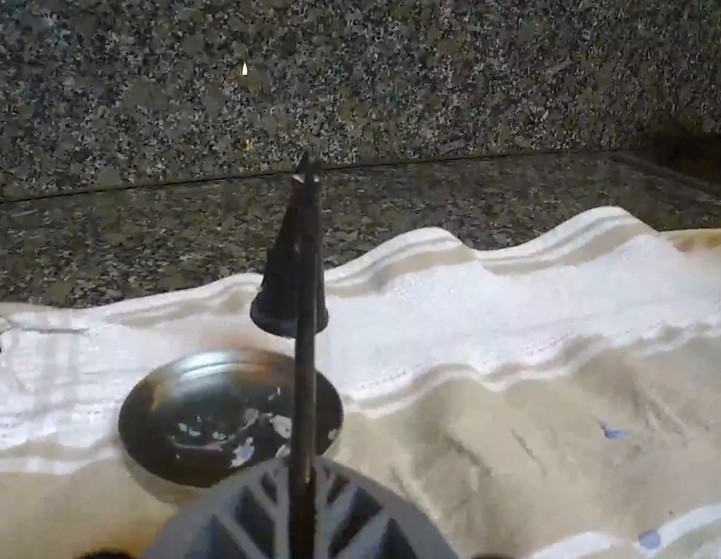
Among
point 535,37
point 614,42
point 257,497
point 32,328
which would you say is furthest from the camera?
point 614,42

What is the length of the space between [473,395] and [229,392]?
97 millimetres

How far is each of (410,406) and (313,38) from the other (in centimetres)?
41.7

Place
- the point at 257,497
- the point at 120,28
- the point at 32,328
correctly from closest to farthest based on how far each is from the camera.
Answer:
the point at 257,497, the point at 32,328, the point at 120,28

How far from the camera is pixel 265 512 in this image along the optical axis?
9.9 cm

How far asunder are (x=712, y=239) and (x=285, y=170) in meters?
0.38

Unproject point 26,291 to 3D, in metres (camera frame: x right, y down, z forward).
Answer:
(-0.194, 0.005, 0.306)

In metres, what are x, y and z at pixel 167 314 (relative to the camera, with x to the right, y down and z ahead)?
(-0.097, 0.017, 0.280)

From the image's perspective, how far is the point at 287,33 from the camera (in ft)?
1.69

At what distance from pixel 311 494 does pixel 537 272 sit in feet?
0.92

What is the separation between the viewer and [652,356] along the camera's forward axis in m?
0.27

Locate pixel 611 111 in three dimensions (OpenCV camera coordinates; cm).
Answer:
(32.3, -21.5, 72.9)

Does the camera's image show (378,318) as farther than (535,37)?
No

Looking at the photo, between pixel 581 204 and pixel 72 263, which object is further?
pixel 581 204

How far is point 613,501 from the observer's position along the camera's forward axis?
18.4 centimetres

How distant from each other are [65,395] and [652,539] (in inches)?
8.44

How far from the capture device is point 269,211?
45.7 cm

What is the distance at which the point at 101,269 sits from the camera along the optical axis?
1.110ft

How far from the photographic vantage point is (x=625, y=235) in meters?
0.38

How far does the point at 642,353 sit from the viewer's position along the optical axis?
272 millimetres

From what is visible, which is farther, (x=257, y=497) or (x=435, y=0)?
(x=435, y=0)

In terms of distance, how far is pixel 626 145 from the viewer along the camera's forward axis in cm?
76.7

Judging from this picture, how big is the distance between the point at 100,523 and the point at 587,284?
29.3cm
